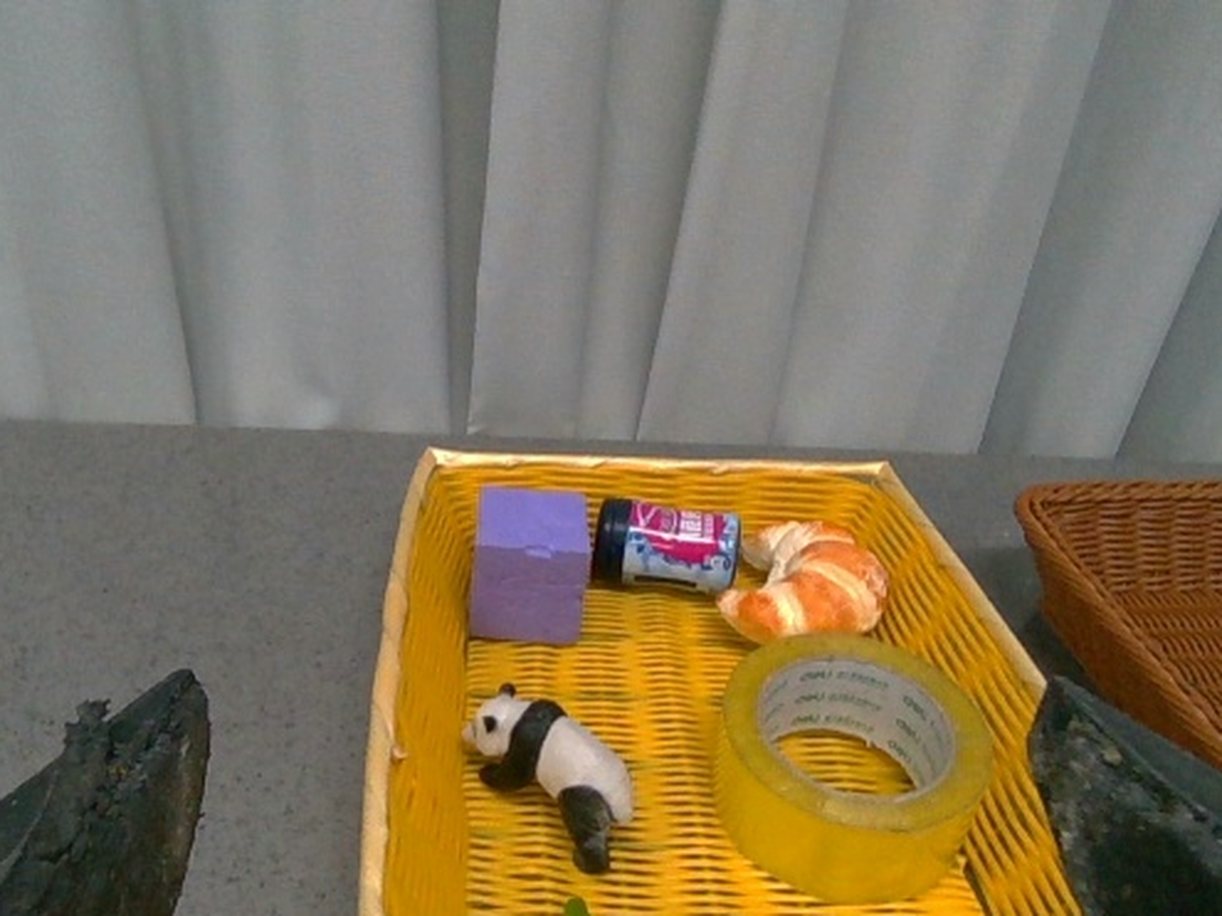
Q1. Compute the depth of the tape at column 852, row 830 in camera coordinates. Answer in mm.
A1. 376 millimeters.

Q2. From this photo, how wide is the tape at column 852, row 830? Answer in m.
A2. 0.107 meters or so.

